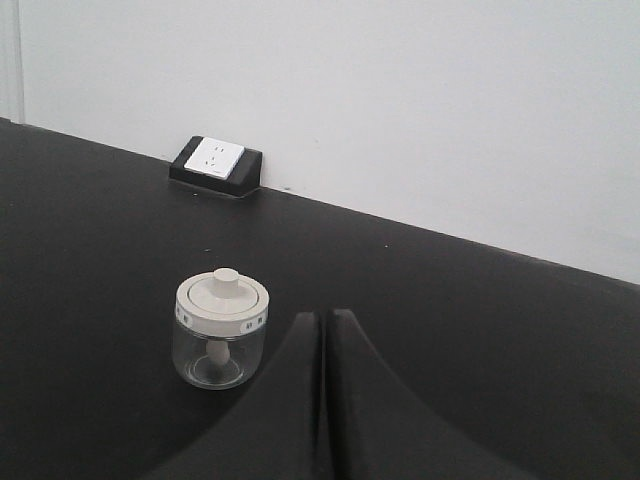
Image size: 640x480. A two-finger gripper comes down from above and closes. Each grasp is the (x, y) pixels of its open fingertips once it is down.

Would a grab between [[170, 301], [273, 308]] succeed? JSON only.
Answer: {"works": true}

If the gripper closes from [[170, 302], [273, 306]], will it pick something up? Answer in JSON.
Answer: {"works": true}

